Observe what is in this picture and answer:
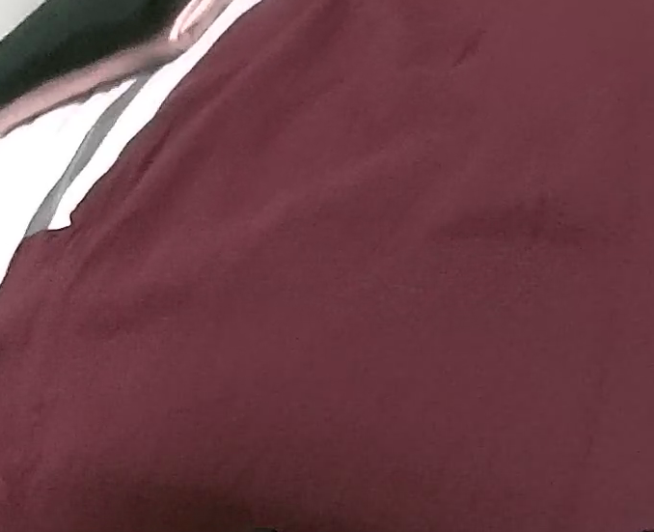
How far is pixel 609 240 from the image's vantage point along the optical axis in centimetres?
16.8

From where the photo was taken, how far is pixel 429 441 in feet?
0.503

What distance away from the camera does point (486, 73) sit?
0.794 ft

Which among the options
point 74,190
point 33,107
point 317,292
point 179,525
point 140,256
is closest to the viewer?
point 179,525

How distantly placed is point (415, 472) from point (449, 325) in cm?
4.6

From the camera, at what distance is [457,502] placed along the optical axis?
0.140 metres

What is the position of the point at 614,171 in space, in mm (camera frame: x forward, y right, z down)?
(184, 94, -35)

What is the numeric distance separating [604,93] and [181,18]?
12.96 inches

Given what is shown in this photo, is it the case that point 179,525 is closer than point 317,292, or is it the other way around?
point 179,525

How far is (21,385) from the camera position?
262 mm

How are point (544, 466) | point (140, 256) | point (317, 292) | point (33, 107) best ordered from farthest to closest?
1. point (33, 107)
2. point (140, 256)
3. point (317, 292)
4. point (544, 466)

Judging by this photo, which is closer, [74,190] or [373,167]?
[373,167]

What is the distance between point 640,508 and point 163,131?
30.3cm

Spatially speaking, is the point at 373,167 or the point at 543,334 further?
the point at 373,167

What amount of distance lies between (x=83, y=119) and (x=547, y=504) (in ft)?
1.481

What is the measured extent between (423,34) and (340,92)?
2.08 inches

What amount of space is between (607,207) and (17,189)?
1.436 feet

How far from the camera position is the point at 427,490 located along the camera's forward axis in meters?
0.145

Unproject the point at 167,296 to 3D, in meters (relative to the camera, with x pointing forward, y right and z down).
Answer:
(0.239, -0.065, 0.011)

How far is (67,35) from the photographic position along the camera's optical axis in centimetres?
45.3

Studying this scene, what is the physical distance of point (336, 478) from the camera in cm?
15.9

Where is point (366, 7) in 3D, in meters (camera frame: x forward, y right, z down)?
(0.330, 0.016, -0.153)

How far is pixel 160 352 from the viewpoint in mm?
220
